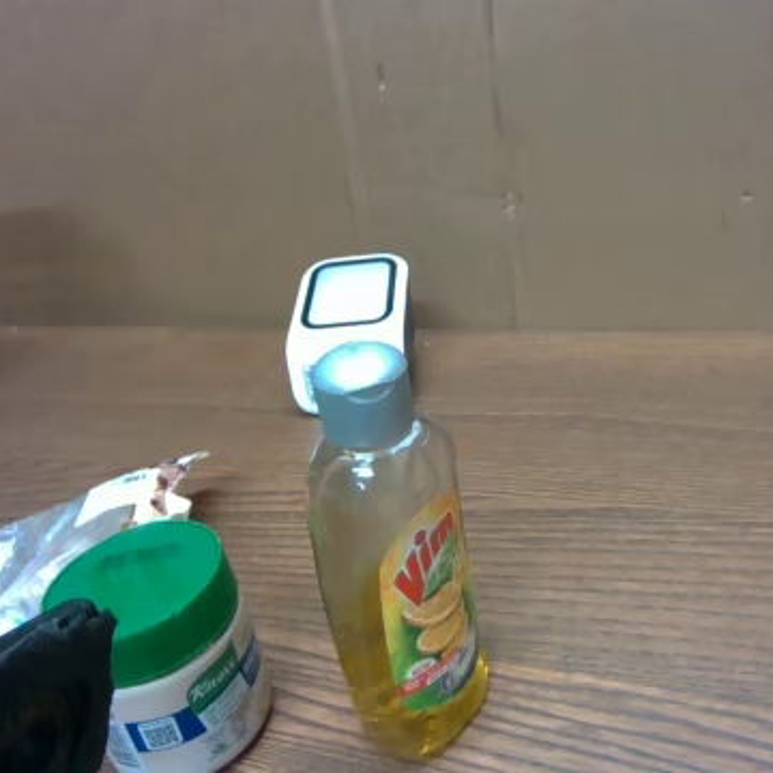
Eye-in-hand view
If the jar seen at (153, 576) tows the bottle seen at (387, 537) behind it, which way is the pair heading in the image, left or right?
Left
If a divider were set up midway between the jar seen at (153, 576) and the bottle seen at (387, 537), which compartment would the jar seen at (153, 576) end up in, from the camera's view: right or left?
Left
